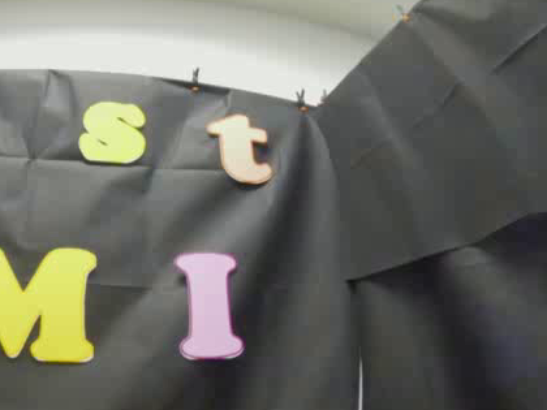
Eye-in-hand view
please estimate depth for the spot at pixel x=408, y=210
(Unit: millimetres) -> ~1042mm
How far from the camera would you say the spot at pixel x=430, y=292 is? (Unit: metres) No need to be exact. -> ~0.92m
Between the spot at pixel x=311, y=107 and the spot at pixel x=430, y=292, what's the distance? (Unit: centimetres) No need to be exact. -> ~89cm
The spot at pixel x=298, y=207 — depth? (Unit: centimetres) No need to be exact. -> ~127cm
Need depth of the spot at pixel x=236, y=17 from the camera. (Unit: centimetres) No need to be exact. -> ~191cm
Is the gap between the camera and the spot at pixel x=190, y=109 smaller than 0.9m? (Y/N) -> N
